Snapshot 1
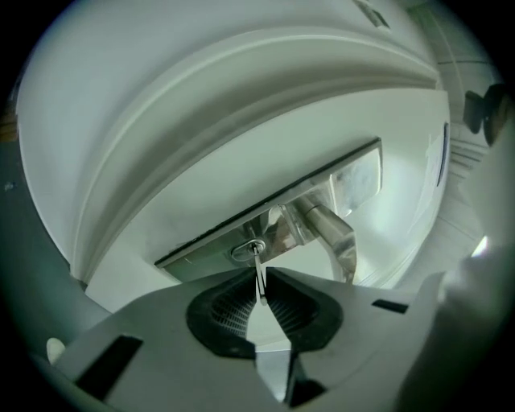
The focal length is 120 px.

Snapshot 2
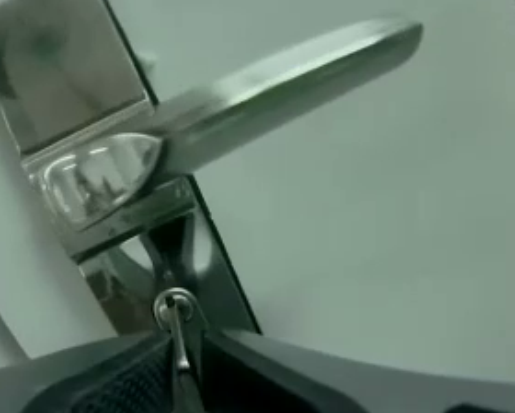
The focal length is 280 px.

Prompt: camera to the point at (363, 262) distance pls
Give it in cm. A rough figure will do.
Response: Somewhere near 19 cm.

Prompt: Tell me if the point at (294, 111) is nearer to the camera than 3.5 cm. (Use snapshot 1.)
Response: No

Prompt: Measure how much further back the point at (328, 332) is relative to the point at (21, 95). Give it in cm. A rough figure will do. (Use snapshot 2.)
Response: The point at (328, 332) is farther by 9 cm.

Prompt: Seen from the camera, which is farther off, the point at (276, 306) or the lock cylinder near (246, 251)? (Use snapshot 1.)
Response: Farther: the lock cylinder near (246, 251)

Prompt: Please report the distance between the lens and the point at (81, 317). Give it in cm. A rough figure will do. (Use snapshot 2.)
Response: Depth: 12 cm.

